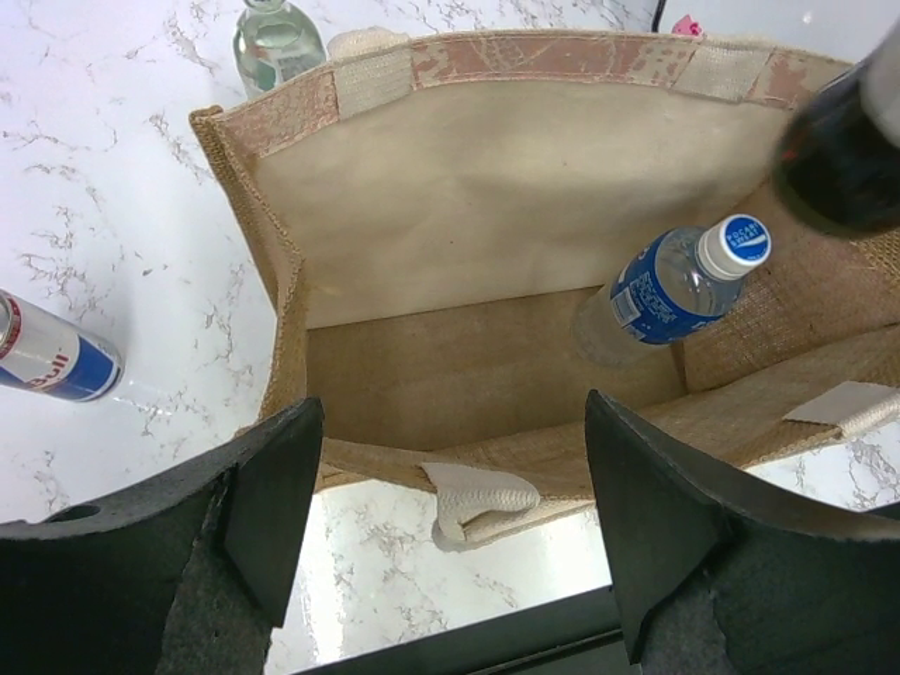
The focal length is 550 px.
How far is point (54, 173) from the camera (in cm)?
46.4
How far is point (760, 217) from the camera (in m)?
0.32
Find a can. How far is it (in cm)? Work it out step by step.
Position in the image: (58, 359)
Opposite edges: (31, 392), (66, 321)
Span in the image = √((66 - 31)² + (392 - 321)²) = 79 px
True span ≈ 5.0 cm
Depth = focal length · true span / span in the image = 550 · 5.0 / 79 = 34.8 cm
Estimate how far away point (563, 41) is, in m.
0.26
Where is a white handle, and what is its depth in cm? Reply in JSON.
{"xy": [478, 504], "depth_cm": 18.7}
